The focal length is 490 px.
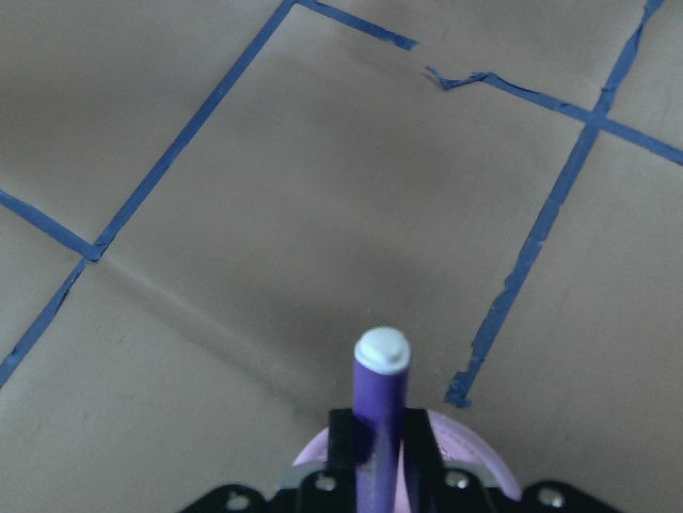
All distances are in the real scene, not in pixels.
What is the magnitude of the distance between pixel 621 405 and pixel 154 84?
14.53 inches

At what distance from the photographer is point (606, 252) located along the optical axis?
29.7 cm

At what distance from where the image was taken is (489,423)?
27.0 centimetres

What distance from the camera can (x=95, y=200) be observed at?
1.093 feet

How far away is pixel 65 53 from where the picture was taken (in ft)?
1.241

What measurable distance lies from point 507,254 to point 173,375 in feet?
0.696

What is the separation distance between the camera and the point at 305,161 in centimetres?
33.2

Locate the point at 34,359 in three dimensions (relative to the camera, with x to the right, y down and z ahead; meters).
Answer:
(-0.189, 0.063, 0.299)

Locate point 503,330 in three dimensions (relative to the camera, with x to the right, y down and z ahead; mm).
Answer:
(91, 43, 286)

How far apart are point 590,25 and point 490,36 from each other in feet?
0.236

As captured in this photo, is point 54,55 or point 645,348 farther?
point 54,55

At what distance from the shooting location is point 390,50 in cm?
35.8

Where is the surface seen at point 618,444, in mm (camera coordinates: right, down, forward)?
(145, 100, 262)

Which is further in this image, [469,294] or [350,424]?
[469,294]

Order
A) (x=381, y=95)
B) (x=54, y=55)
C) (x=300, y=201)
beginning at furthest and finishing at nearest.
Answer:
(x=54, y=55) → (x=381, y=95) → (x=300, y=201)

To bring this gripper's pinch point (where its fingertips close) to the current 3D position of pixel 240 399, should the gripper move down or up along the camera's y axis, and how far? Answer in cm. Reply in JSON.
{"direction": "down", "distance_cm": 2.4}

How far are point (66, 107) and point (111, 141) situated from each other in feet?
0.164

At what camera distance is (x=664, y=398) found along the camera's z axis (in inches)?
10.54

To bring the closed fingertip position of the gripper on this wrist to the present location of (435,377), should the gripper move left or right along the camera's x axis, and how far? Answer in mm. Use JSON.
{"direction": "right", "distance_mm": 39}

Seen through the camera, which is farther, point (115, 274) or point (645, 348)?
point (115, 274)

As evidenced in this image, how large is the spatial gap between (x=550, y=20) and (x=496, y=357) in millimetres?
248

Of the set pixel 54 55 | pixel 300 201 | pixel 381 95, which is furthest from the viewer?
pixel 54 55

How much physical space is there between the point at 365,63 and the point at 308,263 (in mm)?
155

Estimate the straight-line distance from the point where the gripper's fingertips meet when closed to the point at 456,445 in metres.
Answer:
0.035

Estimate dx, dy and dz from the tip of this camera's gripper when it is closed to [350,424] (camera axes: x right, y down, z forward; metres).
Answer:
(-0.010, -0.008, -0.014)

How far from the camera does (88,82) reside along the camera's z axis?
0.367m

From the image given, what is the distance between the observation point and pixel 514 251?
30.1 cm
